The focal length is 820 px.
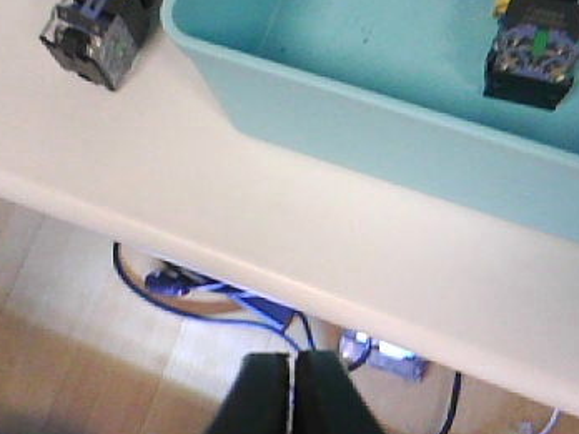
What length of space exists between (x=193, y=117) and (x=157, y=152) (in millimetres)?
24

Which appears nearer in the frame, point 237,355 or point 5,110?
point 5,110

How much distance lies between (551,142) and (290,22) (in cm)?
13.3

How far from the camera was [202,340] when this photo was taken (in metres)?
1.11

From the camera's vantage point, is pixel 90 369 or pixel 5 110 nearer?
pixel 5 110

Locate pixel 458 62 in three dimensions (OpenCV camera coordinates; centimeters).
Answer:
(7.8, -7.2, 38.0)

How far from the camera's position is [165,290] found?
1.11 m

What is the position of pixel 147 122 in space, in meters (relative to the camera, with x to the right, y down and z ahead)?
(-0.067, -0.044, 0.384)

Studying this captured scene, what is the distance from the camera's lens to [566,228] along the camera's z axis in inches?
13.32

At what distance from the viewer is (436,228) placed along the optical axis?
1.194 ft

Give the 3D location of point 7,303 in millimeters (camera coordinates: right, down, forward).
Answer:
(-389, 119, 1134)

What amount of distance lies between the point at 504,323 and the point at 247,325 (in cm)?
78.0

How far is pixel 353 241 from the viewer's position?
36.4 cm

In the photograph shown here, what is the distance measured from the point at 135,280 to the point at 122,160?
2.543 feet

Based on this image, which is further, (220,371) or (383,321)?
(220,371)

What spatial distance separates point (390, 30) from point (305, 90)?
0.394ft

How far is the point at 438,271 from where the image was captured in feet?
1.18

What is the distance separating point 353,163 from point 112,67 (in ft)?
0.39

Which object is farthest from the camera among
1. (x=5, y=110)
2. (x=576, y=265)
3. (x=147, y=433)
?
(x=147, y=433)

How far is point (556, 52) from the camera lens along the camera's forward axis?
343 mm

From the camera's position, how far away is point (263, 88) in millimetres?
298

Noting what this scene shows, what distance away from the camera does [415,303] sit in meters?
0.35

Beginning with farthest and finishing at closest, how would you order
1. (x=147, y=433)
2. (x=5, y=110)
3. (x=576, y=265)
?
(x=147, y=433) → (x=5, y=110) → (x=576, y=265)
